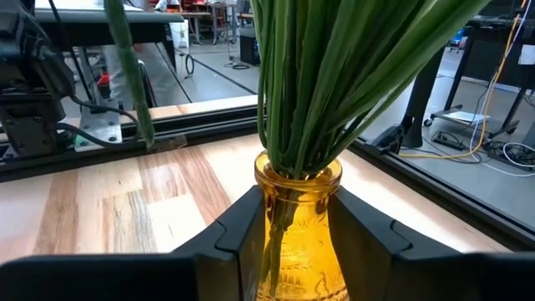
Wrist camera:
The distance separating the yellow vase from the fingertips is 0.03 meters.
